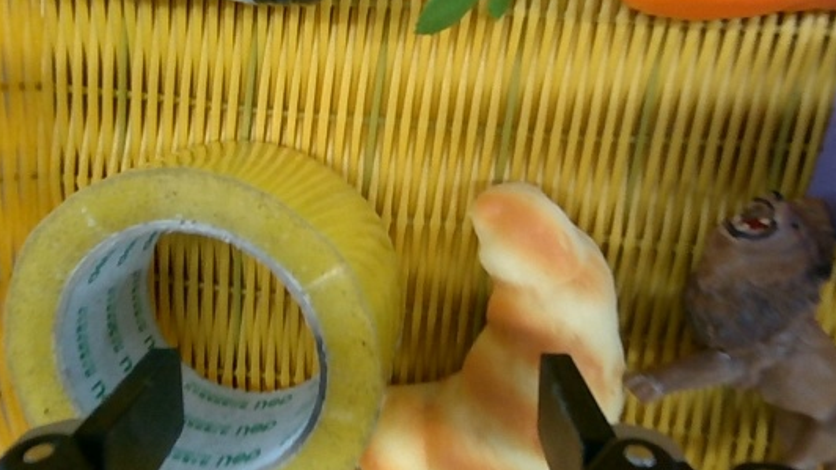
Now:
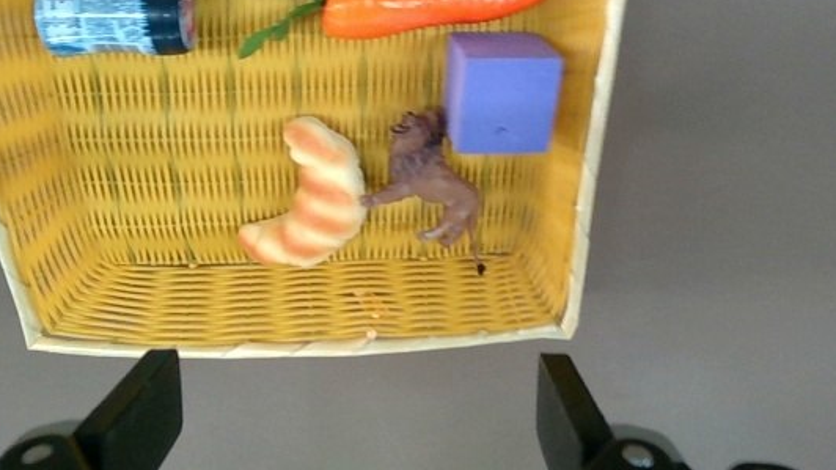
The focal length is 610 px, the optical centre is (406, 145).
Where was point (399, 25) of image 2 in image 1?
out of view
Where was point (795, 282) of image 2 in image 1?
out of view
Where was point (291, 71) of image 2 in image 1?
[503, 89]
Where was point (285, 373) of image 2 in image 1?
out of view
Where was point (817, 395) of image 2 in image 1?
out of view
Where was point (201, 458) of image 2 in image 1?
out of view
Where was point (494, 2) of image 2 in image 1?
out of view
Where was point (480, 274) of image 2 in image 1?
out of view
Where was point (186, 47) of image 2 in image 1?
out of view
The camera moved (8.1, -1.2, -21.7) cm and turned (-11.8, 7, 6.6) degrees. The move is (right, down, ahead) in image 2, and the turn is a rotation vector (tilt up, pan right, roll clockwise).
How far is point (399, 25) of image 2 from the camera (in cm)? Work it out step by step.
In image 1: out of view, so can't triangulate
Depth ≈ 37.4 cm
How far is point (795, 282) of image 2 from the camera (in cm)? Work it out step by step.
In image 1: out of view, so can't triangulate
Depth ≈ 52.4 cm
